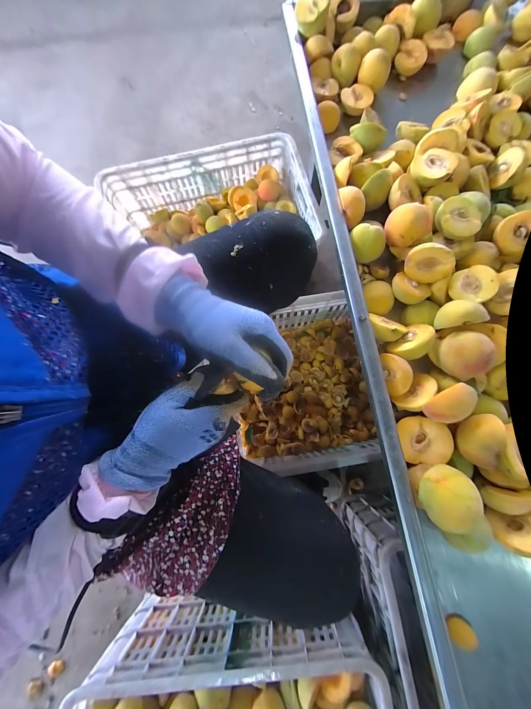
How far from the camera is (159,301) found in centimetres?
23.1

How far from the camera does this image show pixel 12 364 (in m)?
0.143

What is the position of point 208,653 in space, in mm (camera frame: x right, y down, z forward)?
(-106, 564, 460)

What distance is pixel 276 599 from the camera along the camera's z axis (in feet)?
0.924

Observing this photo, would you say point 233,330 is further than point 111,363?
No

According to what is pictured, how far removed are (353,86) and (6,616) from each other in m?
0.876

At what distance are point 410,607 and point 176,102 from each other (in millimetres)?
1880

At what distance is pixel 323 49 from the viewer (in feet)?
1.593

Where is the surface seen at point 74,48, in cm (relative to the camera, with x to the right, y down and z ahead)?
(-86.9, -139.4, 116.5)

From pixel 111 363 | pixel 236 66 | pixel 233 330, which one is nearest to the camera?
pixel 233 330

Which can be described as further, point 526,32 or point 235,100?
point 235,100

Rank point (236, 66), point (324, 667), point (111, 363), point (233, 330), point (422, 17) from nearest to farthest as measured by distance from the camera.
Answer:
1. point (233, 330)
2. point (111, 363)
3. point (324, 667)
4. point (422, 17)
5. point (236, 66)

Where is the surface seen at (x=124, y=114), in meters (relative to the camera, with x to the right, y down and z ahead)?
(-0.623, -1.059, 1.121)

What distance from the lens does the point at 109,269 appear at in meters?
0.248

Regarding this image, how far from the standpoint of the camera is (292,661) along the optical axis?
16.47 inches

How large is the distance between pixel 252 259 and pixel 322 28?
0.523 meters

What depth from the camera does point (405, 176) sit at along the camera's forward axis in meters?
0.387

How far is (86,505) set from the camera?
0.207 metres

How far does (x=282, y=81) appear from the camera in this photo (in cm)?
114.1

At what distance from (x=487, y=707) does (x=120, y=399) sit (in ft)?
1.691

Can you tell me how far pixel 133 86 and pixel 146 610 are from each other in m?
1.881

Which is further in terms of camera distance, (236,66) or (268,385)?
(236,66)

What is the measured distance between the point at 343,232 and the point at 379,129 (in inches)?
8.77
